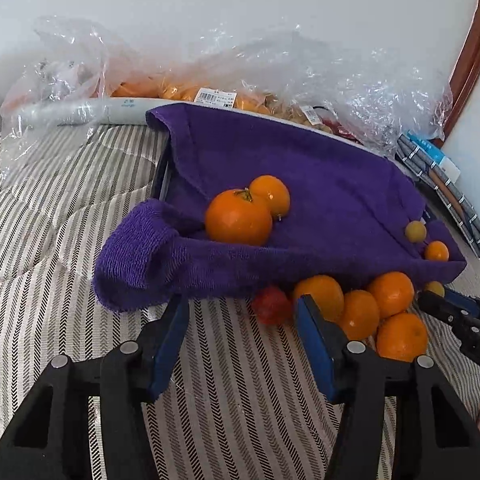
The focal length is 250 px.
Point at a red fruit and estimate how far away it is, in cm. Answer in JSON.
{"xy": [271, 304], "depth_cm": 13.2}
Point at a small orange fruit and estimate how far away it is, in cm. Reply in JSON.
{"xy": [392, 290], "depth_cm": 14.5}
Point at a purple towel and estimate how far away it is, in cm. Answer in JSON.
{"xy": [354, 203], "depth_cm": 25.6}
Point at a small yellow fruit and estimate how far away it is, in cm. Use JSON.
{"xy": [414, 232], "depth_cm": 22.2}
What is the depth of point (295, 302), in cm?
13.5
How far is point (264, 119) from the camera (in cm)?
27.4
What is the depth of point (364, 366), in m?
0.06
